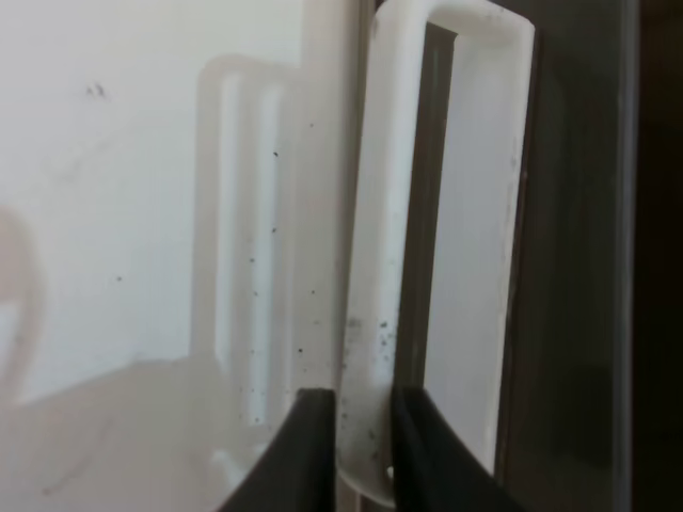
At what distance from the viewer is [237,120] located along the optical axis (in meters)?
0.15

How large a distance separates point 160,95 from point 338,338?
7.6 cm

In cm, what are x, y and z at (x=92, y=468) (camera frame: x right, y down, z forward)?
(-5.1, 4.3, 13.4)

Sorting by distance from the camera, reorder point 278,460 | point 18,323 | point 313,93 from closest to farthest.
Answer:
1. point 278,460
2. point 18,323
3. point 313,93

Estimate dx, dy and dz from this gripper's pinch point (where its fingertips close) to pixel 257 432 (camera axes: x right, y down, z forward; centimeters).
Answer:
(-2.5, 1.1, 3.8)

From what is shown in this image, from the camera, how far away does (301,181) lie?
0.539 ft

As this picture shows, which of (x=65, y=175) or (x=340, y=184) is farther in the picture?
(x=340, y=184)

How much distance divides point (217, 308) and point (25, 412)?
1.75 inches

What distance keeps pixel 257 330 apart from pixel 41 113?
6.7 cm

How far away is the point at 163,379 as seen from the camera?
5.62 inches

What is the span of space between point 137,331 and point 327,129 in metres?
0.07

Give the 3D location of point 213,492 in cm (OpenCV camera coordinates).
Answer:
(-2.9, 5.4, 15.1)

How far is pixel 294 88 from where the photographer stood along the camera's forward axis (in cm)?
16.3

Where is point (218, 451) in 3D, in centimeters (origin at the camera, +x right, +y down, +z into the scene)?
(-2.8, 4.5, 15.1)

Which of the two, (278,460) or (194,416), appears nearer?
(278,460)

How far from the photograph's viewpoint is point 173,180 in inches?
5.65

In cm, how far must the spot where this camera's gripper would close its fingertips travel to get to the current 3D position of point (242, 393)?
4.5

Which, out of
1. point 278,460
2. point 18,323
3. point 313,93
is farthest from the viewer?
point 313,93

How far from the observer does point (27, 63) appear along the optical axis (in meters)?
0.12

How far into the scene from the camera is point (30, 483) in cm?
12.7

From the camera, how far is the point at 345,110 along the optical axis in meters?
0.17

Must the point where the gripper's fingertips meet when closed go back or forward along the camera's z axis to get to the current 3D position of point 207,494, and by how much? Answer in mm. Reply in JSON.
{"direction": "forward", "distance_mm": 30}

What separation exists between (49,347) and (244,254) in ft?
0.15

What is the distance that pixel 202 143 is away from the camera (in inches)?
5.81

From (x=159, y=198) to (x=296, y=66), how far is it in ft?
0.17

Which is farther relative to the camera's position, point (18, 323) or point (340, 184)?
point (340, 184)
